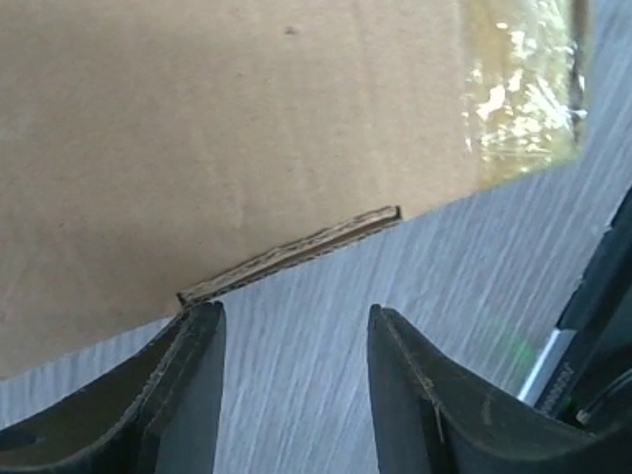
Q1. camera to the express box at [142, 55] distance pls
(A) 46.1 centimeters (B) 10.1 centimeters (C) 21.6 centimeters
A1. (B)

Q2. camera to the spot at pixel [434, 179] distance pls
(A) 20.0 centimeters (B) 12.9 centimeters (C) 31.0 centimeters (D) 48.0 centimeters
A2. (B)

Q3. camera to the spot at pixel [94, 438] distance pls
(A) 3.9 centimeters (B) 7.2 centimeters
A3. (B)

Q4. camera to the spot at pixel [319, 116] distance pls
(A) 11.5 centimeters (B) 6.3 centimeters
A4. (A)

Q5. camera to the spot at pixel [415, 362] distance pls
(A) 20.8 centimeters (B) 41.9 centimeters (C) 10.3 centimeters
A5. (C)

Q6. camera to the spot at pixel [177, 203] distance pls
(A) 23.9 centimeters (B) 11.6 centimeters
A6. (B)

